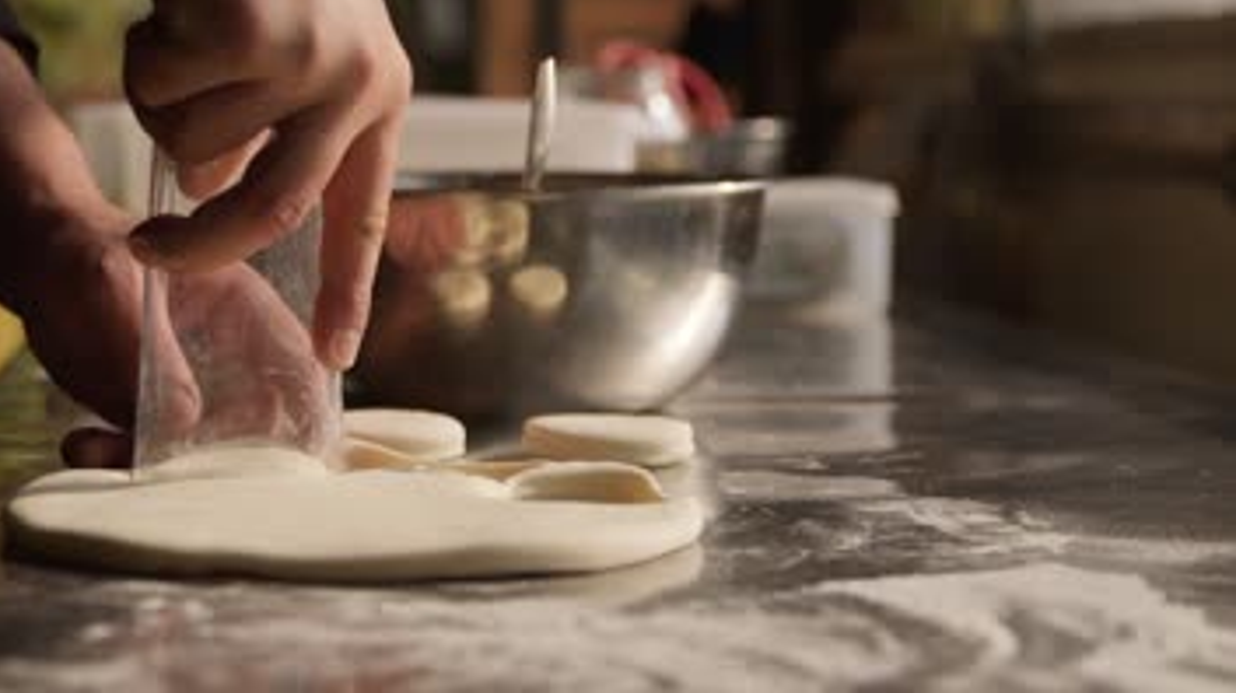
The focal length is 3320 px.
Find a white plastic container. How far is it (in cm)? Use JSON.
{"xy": [824, 246], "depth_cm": 225.5}
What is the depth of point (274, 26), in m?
1.288
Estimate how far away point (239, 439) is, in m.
1.392
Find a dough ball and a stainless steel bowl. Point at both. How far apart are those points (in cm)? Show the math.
Dough ball: pixel (610, 439), depth ~ 144.9 cm
Stainless steel bowl: pixel (554, 292), depth ~ 155.3 cm
Difference across the image ~ 6.6 cm
Depth difference = 155.3 - 144.9 = 10.4 cm
Total distance = sqrt(difference across the image**2 + depth difference**2) = sqrt(6.6**2 + 10.4**2) = 12.3 cm
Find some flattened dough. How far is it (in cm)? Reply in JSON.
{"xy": [330, 526], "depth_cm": 125.7}
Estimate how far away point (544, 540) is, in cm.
122.4
